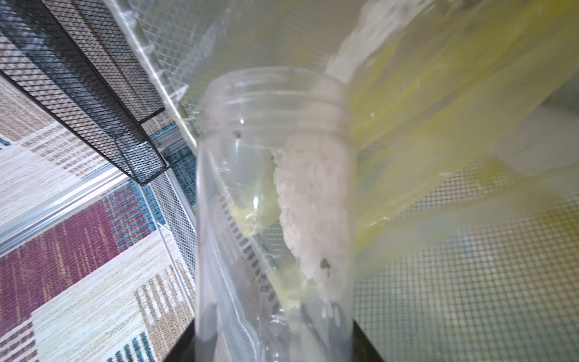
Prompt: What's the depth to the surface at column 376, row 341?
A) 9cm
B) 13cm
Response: B) 13cm

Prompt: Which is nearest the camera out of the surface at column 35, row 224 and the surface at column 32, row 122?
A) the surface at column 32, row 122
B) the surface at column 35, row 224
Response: A) the surface at column 32, row 122

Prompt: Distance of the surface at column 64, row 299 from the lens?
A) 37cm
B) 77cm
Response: A) 37cm

